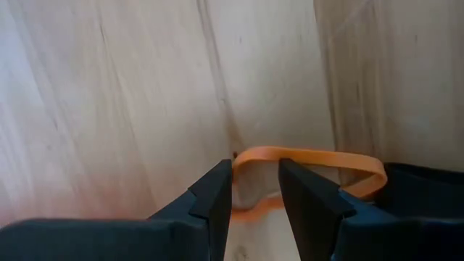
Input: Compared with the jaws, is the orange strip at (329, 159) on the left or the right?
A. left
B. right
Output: B. right
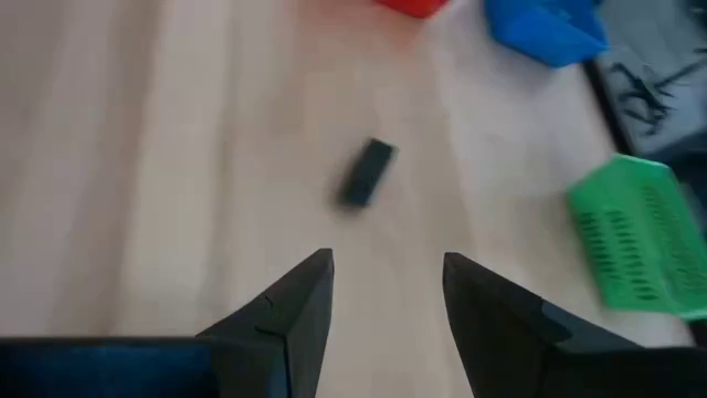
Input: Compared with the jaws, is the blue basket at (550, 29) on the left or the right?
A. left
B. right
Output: B. right
